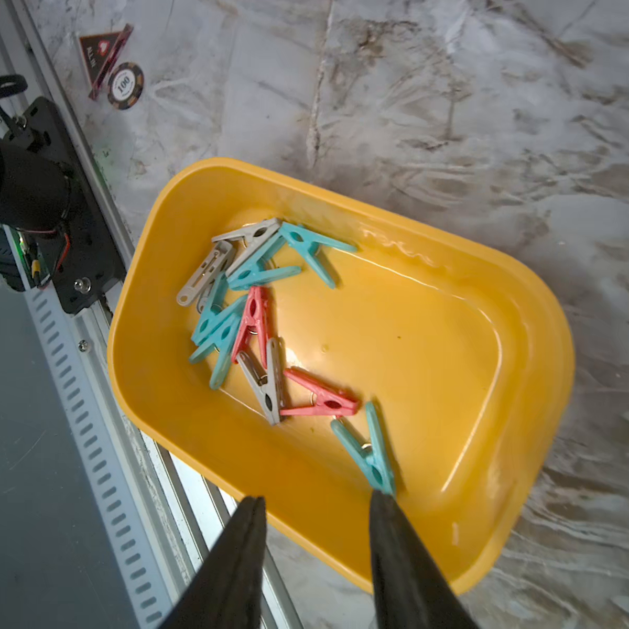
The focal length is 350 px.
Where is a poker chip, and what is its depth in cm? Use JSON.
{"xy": [126, 83], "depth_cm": 32.3}
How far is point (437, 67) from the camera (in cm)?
23.8
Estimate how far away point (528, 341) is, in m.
0.18
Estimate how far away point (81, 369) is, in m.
0.32
